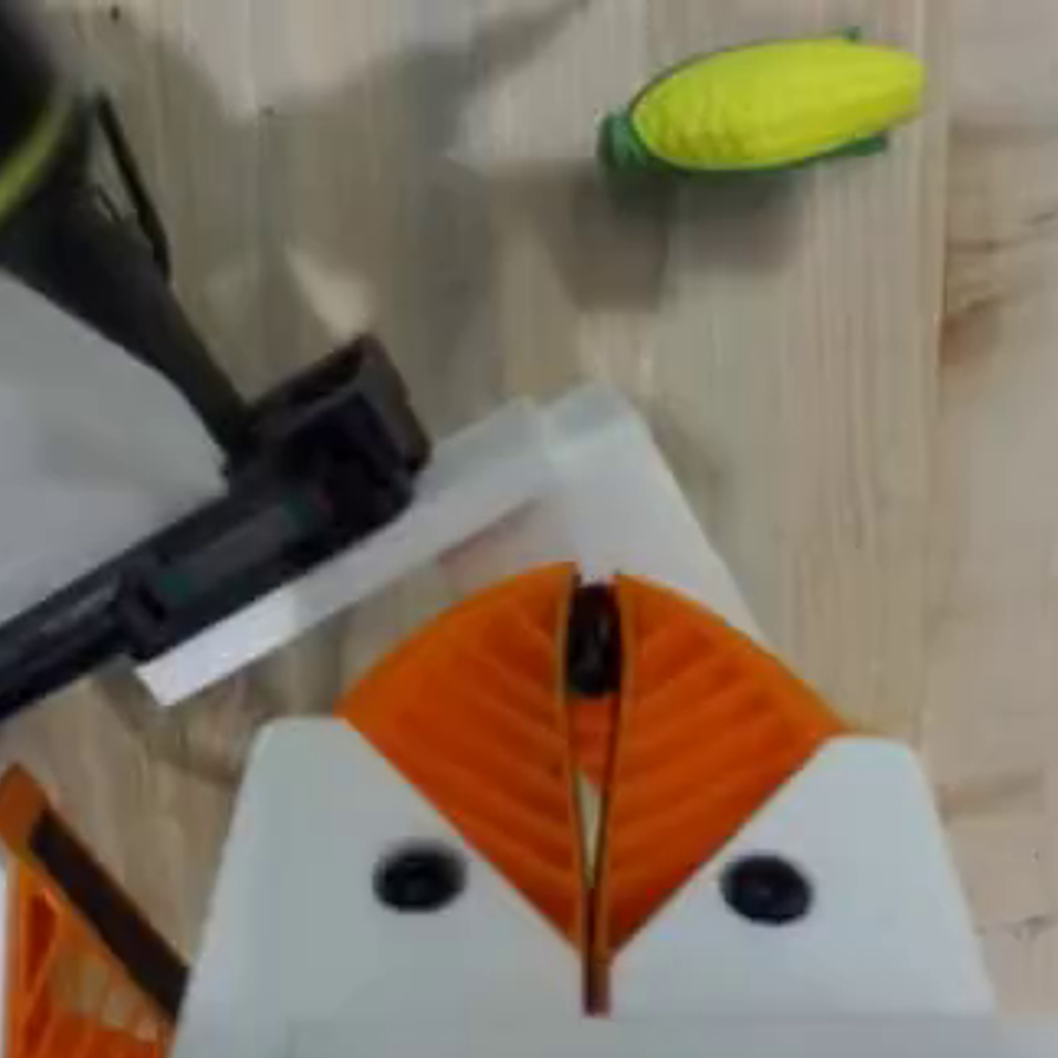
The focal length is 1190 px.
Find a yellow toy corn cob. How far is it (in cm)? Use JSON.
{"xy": [769, 102], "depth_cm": 32.3}
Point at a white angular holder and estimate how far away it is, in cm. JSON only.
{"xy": [560, 475], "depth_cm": 18.9}
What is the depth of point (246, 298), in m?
0.355
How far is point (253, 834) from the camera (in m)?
0.142
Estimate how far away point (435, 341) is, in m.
0.363
